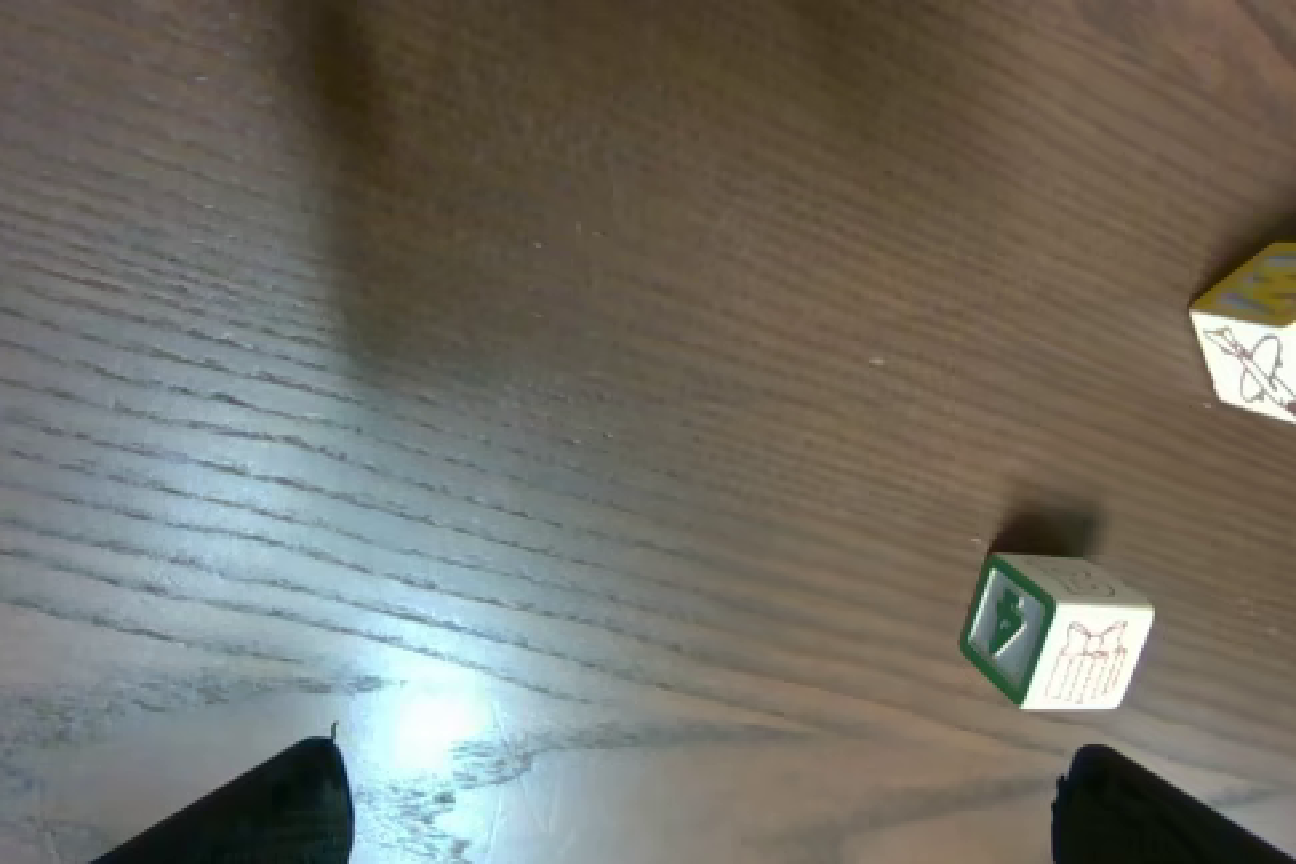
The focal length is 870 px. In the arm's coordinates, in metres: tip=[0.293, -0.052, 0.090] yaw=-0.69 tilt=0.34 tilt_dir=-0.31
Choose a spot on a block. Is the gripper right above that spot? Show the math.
Block: pixel (1294, 321)
Going straight down, the gripper lands at: (552, 489)
Gap right in the picture ≈ 0.161 m
Gap up in the picture ≈ 0.037 m
Picture right, in the arm's axes = (cos(yaw), sin(yaw)) = (cos(-0.69), sin(-0.69)) = (0.771, -0.637)
Picture up, in the arm's axes = (-sin(yaw), cos(yaw)) = (0.637, 0.771)
Move = gap right * picture right + gap up * picture up = 0.161 * (0.771, -0.637) + 0.037 * (0.637, 0.771) = (0.148, -0.074) m
Goal = tip + move = (0.293, -0.052) + (0.148, -0.074) = (0.441, -0.126) m
Distance to move = sqrt(0.148^2 + (-0.074)^2) = 0.165 m
Lined up (within 0.02 m)? 0.165 >= 0.02, so no
